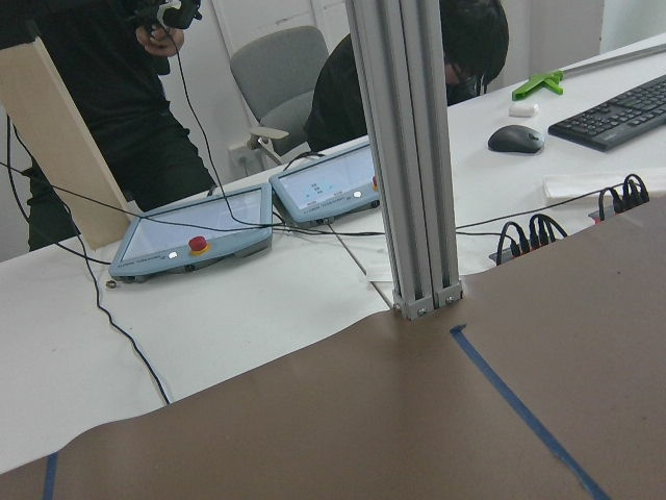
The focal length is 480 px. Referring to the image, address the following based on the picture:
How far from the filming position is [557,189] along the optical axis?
80.1cm

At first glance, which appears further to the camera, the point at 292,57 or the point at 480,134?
the point at 292,57

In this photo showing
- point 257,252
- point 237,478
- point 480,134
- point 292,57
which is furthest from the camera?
point 292,57

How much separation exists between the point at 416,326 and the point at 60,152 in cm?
75.5

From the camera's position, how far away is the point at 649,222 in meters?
0.552

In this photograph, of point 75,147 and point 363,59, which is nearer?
point 363,59

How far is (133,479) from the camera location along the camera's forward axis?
1.377 ft

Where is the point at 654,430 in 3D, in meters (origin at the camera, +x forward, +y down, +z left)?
(0.363, 0.134, -0.242)

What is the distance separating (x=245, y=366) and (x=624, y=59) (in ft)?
4.014

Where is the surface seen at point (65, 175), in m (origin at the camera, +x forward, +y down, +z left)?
(0.910, -0.145, 0.505)

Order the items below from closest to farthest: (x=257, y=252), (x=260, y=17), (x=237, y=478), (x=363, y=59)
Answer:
1. (x=363, y=59)
2. (x=237, y=478)
3. (x=257, y=252)
4. (x=260, y=17)

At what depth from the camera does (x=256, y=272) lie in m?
0.809

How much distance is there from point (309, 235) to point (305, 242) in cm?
2.1

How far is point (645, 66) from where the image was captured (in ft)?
3.862

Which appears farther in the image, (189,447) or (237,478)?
(189,447)

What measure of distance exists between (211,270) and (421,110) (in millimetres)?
556

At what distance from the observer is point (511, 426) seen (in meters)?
0.389

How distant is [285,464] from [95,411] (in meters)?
0.356

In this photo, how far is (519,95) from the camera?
116.5 centimetres

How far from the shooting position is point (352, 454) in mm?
397

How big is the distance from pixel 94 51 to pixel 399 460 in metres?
1.154

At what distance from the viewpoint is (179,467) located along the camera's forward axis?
421 millimetres

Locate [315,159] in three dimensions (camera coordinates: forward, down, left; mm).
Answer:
(1042, -200, 38)
